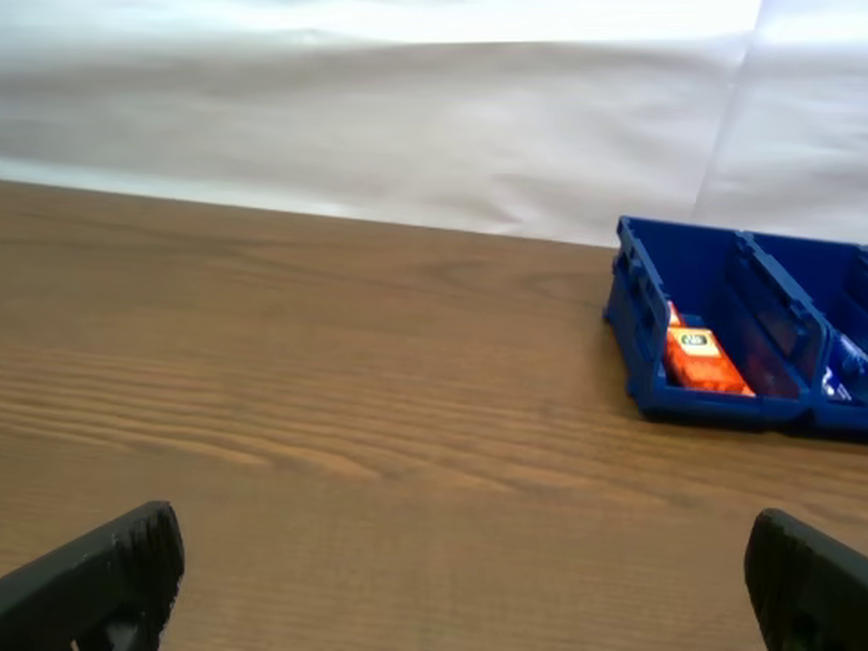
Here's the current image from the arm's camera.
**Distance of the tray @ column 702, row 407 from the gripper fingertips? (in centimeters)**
About 31.0 centimeters straight-line.

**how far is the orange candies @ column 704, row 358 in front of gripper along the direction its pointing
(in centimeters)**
It's 27.6 centimeters.

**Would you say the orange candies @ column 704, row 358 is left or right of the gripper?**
My answer: right.

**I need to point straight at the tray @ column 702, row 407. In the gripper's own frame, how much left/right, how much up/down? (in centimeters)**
Aligning the claw with the tray @ column 702, row 407 in the gripper's frame takes 14.1 centimeters to the right and 13.4 centimeters down.

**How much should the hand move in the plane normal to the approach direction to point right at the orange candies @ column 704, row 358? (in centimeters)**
Go 14.9 centimeters to the right and 11.8 centimeters down.

